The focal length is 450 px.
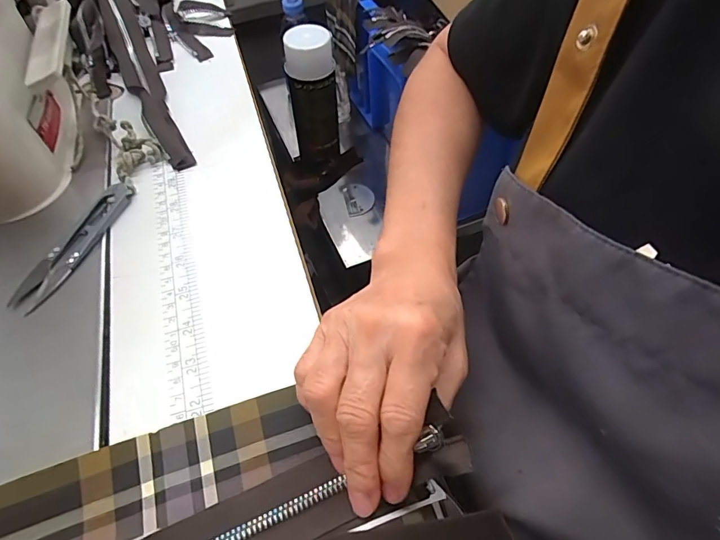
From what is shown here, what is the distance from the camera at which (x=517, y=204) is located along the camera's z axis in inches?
8.71

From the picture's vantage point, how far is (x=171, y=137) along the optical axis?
0.358m

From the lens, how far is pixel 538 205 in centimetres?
20.6

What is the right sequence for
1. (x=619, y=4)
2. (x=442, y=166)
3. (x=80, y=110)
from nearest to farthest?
(x=619, y=4)
(x=442, y=166)
(x=80, y=110)

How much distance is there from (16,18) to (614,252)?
1.397 feet

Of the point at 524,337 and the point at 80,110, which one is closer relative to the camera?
the point at 524,337

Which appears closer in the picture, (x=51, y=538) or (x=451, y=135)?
(x=51, y=538)

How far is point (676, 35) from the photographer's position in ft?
0.567

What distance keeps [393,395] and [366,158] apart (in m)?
0.572

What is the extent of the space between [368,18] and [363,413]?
20.47 inches

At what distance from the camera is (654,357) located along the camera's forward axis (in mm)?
169

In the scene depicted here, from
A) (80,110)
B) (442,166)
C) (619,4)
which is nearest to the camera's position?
(619,4)

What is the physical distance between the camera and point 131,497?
0.210 m

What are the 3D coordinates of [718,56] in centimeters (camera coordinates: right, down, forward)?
(13.0, -7.8, 16.2)

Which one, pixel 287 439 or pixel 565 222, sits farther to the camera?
pixel 287 439

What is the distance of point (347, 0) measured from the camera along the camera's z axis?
2.070 feet

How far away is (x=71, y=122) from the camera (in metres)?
0.373

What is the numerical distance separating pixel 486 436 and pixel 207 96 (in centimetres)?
38.4

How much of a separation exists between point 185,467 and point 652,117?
0.257 metres

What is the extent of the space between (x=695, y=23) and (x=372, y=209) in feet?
1.635

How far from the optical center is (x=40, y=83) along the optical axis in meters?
0.291

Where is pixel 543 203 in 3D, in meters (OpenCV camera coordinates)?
(0.084, -0.030, 0.203)

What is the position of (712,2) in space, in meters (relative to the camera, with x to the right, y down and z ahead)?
(0.129, -0.098, 0.164)
